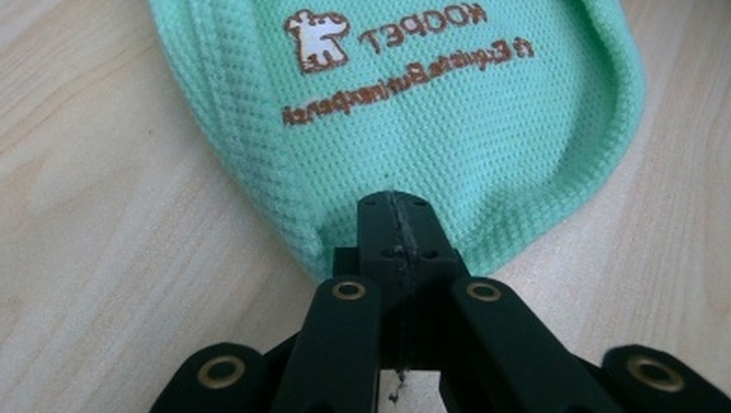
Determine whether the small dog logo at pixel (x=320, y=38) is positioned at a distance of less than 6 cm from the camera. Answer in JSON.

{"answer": false}

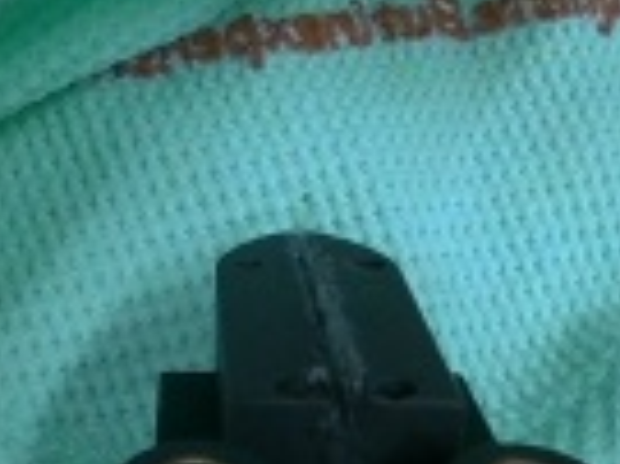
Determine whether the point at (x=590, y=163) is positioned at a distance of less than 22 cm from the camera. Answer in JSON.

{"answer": true}

